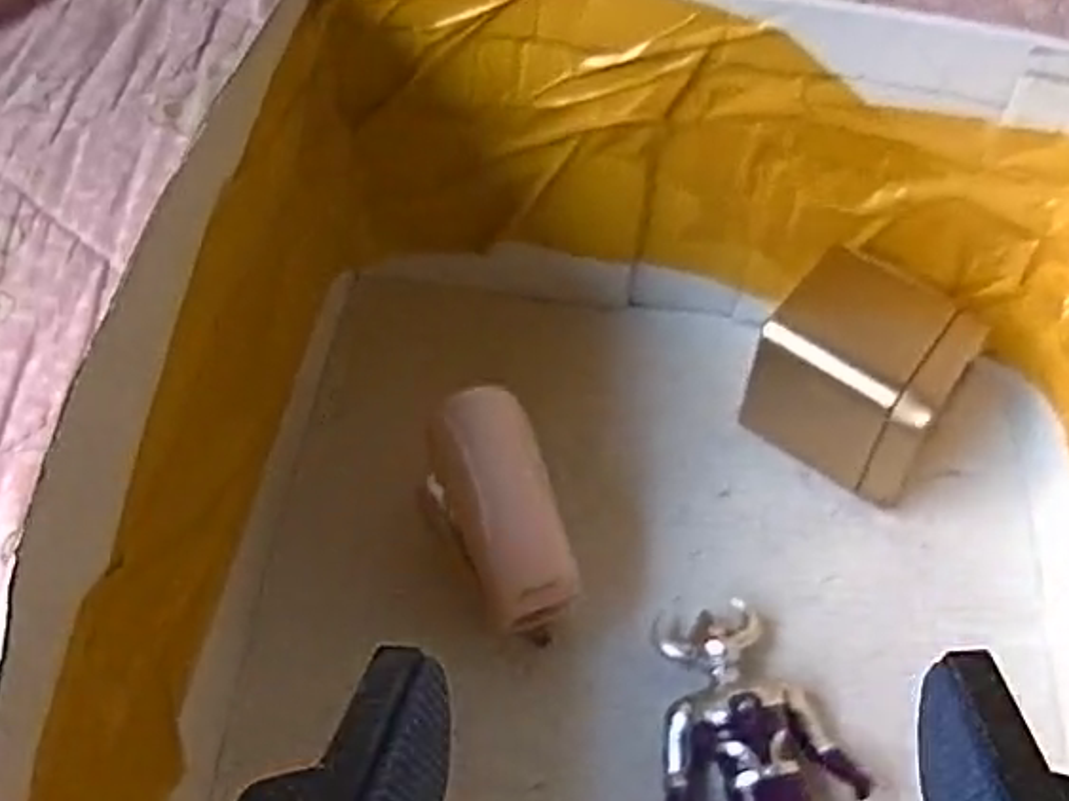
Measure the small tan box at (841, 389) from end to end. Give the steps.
Real size ≈ 5.9 cm
Opposite edges: (802, 459), (906, 276)
Size in pixels = √((906 − 802)² + (459 − 276)²) = 210 px
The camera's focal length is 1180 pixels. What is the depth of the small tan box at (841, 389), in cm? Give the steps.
Depth = focal length × real size / size in pixels = 1180 × 5.9 / 210 = 33.2 cm
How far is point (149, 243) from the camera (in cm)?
21.1
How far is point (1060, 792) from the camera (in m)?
0.092
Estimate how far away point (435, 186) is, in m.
0.335
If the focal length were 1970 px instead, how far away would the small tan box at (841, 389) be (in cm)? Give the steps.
Depth = focal length × real size / size in pixels = 1970 × 5.9 / 210 = 55.3 cm
